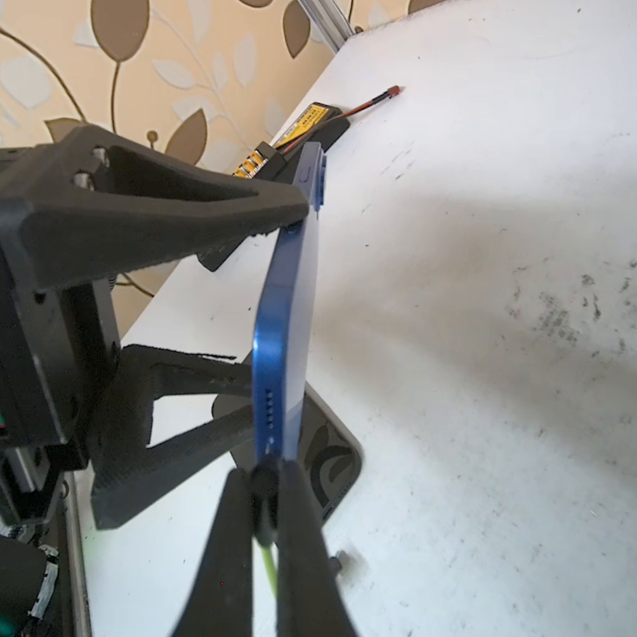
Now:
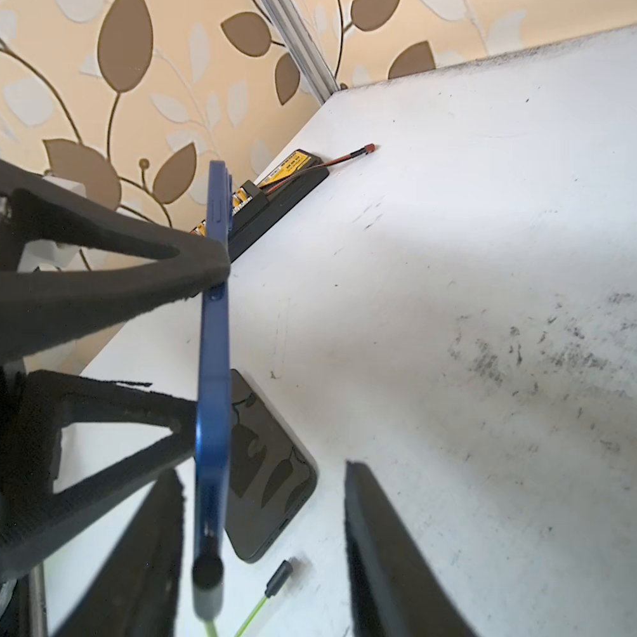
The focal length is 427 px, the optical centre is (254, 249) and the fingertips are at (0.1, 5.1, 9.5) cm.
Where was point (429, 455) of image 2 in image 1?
[492, 431]
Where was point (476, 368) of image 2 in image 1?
[542, 327]
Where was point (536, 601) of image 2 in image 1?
out of view
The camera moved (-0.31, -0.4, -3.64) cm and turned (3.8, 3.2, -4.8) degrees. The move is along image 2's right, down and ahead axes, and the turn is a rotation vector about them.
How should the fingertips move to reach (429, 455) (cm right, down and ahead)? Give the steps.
Match in image 1: (492, 431)
Lens distortion: small
Without the rotation = (492, 431) rotated by (-3.8, -3.2, 4.8) degrees = (452, 478)
Disparity in x = 452 - 429 = 23 px
Pixels from centre = 452 - 254 = 198 px
Depth = (focal length · move right - pixels from centre · move ahead) / disparity = (427 · (-0.31) - 198 · (-3.64)) / 23 = (-132.37 - (-720.72)) / 23 = 588.35 / 23 = 25.6 cm
Right of the camera ≈ 10.5 cm
Down from the camera ≈ 11.5 cm
Offset = (right, down, depth) - fingertips = (10.5, 11.5, 25.6) - (0.1, 5.1, 9.5) = (10.4, 6.4, 16.1) cm
Would closing now pinch that exact spot? no
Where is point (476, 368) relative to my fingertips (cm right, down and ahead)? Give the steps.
Match in image 1: (542, 327)
Lens distortion: small
Without the rotation = (542, 327) rotated by (-3.8, -3.2, 4.8) degrees = (504, 376)
Disparity in x = 504 - 476 = 28 px
Pixels from centre = 504 - 254 = 250 px
Depth = (focal length · move right - pixels from centre · move ahead) / disparity = (427 · (-0.31) - 250 · (-3.64)) / 28 = (-132.37 - (-910)) / 28 = 777.63 / 28 = 27.8 cm
Right of the camera ≈ 14.4 cm
Down from the camera ≈ 7.2 cm
Offset = (right, down, depth) - fingertips = (14.4, 7.2, 27.8) - (0.1, 5.1, 9.5) = (14.3, 2.1, 18.3) cm
Would closing now pinch that exact spot? no
